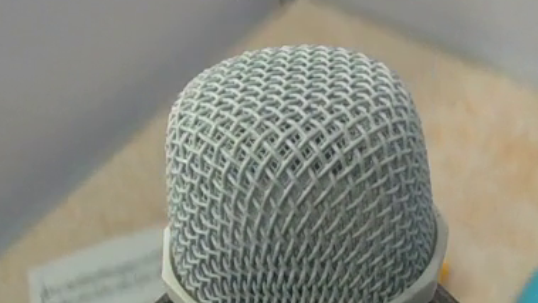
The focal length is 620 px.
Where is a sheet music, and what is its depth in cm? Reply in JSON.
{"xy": [97, 286], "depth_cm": 64.5}
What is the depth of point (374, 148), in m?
0.089
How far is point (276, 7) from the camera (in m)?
0.962
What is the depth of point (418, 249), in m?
0.096
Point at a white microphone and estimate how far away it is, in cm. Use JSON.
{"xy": [305, 232], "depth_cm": 8.8}
